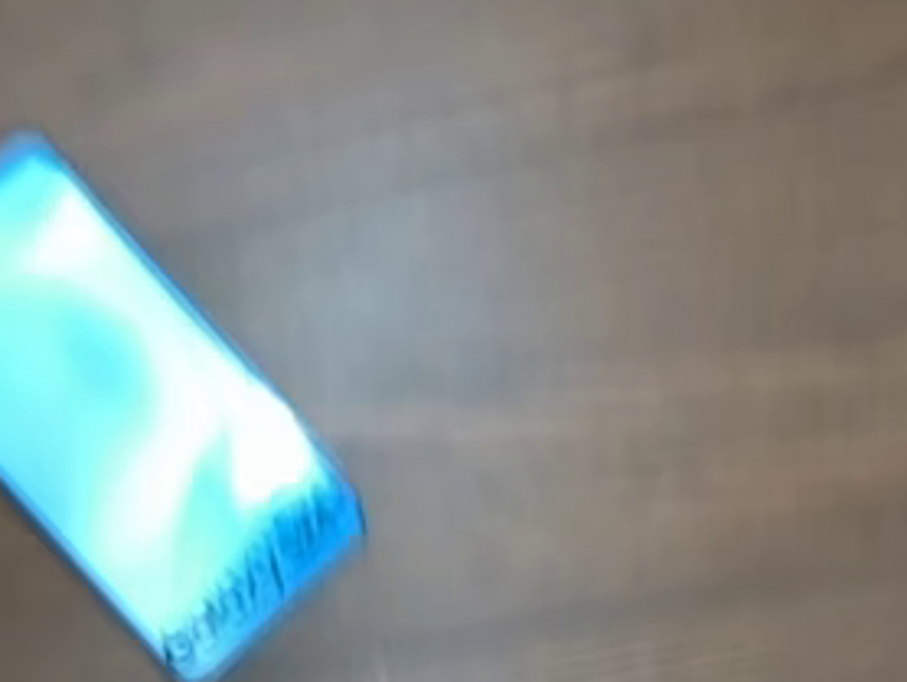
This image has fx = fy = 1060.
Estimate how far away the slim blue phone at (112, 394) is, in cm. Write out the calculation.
Real size ≈ 7.5 cm
Opposite edges: (11, 487), (201, 314)
Apparent size = √((201 - 11)² + (487 - 314)²) = 257 px
Distance from the camera = focal length · real size / apparent size = 1060 · 7.5 / 257 = 30.9 cm
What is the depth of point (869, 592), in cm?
37.8
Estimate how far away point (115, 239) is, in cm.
32.6
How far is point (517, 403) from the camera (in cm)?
35.7
